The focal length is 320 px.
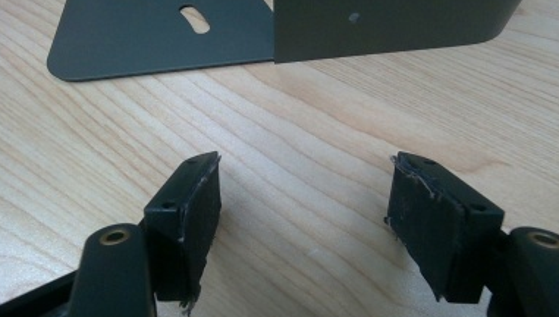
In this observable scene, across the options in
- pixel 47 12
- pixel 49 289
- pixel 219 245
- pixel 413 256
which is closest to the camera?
pixel 49 289

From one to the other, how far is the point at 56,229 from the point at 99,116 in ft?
0.15

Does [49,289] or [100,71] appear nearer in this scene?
[49,289]

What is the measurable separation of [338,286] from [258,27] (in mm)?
121

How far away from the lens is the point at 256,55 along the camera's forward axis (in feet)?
0.47

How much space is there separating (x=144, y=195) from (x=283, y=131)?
0.184ft

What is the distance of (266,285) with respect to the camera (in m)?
0.10

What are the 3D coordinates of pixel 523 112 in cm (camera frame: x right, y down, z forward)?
(9.8, -1.9, 13.0)

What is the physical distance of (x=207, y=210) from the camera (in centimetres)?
7.9

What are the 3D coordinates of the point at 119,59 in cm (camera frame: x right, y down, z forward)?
(-7.2, -4.5, 14.3)

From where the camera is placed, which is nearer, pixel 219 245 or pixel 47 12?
pixel 219 245

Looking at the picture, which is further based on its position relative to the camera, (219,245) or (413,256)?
(219,245)

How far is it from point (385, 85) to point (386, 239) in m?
0.07

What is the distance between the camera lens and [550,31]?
15.5 centimetres

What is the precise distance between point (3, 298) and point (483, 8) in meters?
0.20

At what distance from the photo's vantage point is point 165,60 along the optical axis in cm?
14.2

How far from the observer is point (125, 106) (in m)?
0.13

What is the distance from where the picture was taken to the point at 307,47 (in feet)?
0.45

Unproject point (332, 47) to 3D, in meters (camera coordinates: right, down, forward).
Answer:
(0.023, -0.048, 0.140)

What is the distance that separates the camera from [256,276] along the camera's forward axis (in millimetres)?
97

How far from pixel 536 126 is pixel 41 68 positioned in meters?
0.21

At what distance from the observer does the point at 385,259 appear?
0.10m

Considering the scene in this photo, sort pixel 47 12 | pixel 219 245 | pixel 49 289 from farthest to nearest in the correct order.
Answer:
pixel 47 12
pixel 219 245
pixel 49 289
